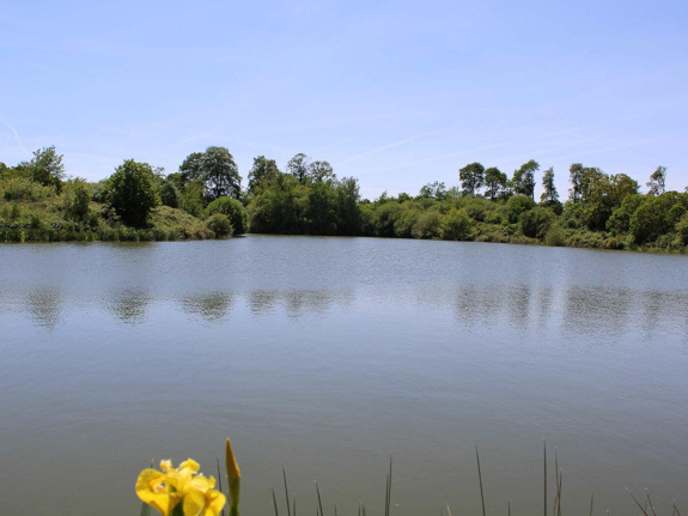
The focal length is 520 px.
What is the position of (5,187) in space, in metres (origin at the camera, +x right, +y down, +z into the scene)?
(-20.74, -4.33, 31.60)

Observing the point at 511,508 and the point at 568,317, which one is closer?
the point at 511,508

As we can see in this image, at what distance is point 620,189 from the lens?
5388 centimetres

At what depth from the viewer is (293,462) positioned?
4208mm

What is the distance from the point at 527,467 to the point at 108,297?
9.65 metres

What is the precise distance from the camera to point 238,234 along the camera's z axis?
51.3 metres

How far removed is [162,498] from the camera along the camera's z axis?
21.6 inches

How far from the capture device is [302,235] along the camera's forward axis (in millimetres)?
59217

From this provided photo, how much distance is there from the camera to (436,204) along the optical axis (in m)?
69.8

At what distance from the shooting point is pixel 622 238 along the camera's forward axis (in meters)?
48.6

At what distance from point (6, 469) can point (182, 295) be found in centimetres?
836

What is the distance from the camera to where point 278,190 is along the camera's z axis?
61832 mm

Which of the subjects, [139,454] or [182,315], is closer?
[139,454]

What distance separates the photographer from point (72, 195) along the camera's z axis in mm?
30945

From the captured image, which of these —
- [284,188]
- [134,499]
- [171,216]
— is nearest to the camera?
[134,499]

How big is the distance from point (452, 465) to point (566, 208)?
60492 mm

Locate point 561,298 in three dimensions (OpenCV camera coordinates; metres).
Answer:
(5.87, 1.10, 14.16)

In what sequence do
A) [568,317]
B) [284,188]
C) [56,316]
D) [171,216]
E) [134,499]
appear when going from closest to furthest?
[134,499] < [56,316] < [568,317] < [171,216] < [284,188]

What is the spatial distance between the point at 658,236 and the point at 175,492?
177 feet

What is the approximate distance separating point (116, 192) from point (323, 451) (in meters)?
34.0

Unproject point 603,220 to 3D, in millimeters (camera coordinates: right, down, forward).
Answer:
(26764, -3839, 54202)

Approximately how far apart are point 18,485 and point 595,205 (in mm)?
58405

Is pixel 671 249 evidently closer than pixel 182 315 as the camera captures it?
No
